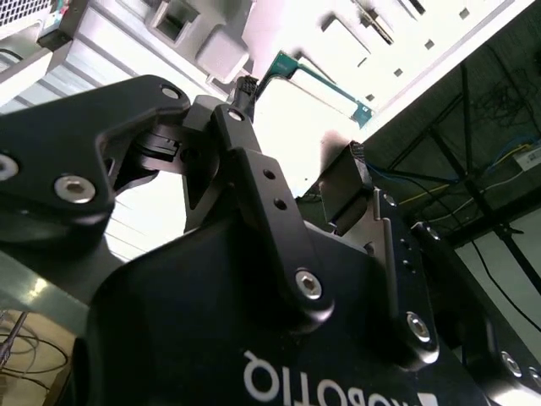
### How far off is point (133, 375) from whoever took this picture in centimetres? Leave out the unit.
5.0

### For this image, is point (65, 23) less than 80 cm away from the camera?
Yes.

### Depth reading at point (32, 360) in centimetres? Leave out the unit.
111.3

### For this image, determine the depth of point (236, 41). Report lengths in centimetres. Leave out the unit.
22.4

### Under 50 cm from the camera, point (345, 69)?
Yes.

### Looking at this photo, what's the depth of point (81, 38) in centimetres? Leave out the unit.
34.8

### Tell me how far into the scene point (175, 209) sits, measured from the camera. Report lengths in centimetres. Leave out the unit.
52.4

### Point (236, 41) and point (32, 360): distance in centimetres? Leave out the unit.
134.2

